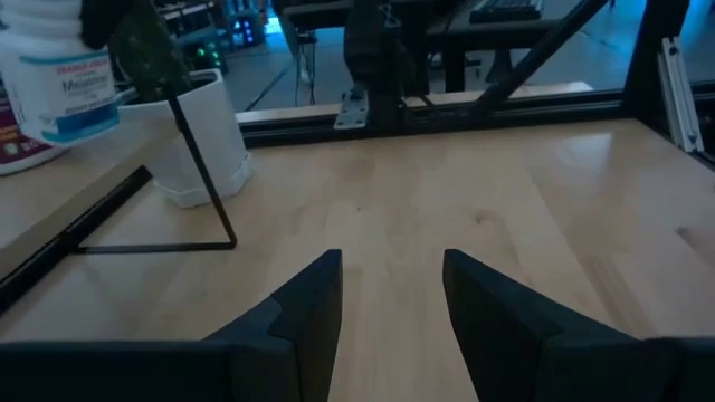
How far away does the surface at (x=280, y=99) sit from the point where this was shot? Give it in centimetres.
302 centimetres
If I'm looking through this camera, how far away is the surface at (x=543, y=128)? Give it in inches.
21 inches
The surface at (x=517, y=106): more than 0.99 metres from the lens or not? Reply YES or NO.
NO
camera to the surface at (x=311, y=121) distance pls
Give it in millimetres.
630 millimetres
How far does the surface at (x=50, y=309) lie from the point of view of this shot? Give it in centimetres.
35 centimetres
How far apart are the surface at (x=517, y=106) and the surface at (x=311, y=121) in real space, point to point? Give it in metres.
0.34 metres
